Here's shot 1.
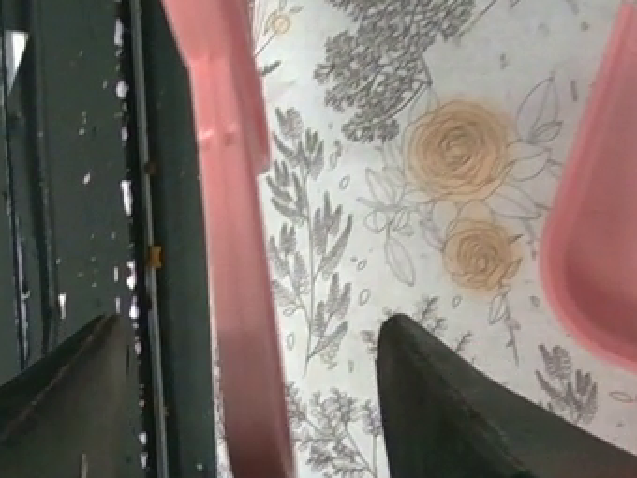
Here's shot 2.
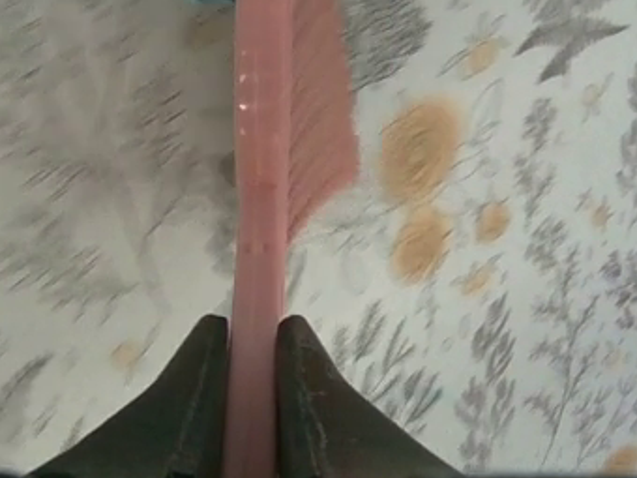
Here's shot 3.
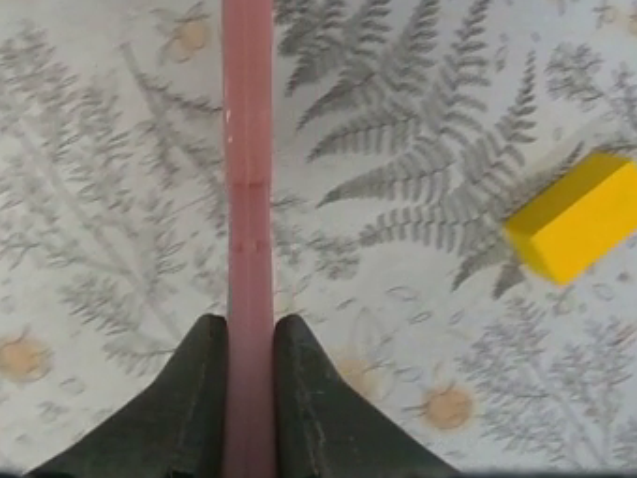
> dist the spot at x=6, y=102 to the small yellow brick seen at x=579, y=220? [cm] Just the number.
21.3
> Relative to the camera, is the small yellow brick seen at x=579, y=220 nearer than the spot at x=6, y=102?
no
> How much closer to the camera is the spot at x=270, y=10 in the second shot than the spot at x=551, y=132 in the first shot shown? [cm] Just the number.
16.3
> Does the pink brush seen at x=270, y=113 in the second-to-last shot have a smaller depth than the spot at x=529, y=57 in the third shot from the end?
yes
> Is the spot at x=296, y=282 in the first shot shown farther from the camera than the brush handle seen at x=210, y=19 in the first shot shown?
yes
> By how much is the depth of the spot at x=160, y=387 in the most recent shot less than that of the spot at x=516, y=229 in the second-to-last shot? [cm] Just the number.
24.7
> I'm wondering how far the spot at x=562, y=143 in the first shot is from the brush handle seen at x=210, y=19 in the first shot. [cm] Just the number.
21.6
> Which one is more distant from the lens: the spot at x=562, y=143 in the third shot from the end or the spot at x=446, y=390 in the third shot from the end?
spot at x=562, y=143 in the third shot from the end
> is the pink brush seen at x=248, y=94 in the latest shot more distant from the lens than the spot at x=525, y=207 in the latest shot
no
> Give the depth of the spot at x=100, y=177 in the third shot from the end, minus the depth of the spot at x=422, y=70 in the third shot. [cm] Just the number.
5.2
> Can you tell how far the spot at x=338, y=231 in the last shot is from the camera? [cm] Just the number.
31.4
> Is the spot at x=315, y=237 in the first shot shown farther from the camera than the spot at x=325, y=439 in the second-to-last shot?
yes
